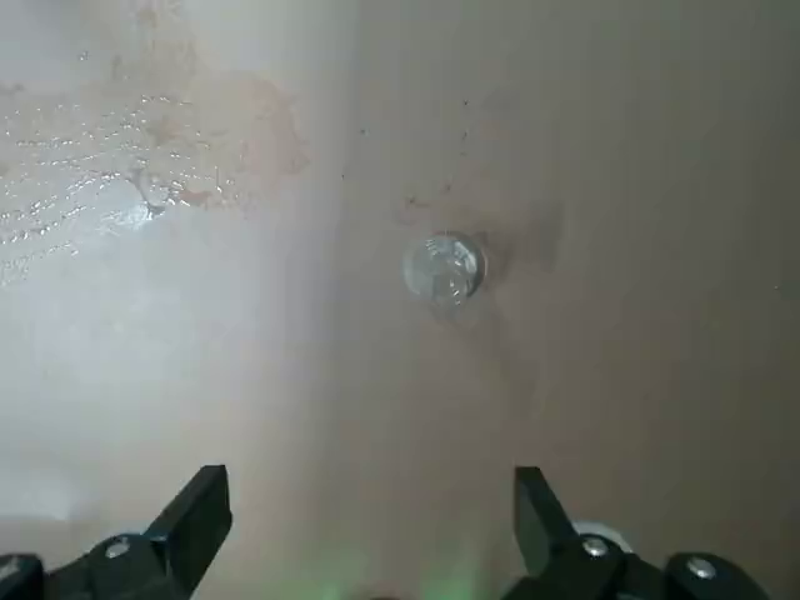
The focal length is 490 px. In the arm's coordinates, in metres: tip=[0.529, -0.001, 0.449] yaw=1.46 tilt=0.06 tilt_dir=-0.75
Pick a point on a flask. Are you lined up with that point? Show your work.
Flask: at (443, 269)
Spot straight below the gripper: (408, 287)
Gap right in the image: about 0.042 m
Gap up in the image: about 0.023 m
Image right, in the arm's axes = (cos(yaw), sin(yaw)) = (cos(1.46), sin(1.46)) = (0.111, 0.994)
Image up, in the arm's axes = (-sin(yaw), cos(yaw)) = (-0.994, 0.111)
Move = gap right * image right + gap up * image up = 0.042 * (0.111, 0.994) + 0.023 * (-0.994, 0.111) = (-0.018, 0.044) m
Goal = tip + move = (0.529, -0.001) + (-0.018, 0.044) = (0.511, 0.043) m
Distance to move = sqrt((-0.018)^2 + 0.044^2) = 0.048 m
Lined up (within 0.02 m)? 0.048 >= 0.02, so no
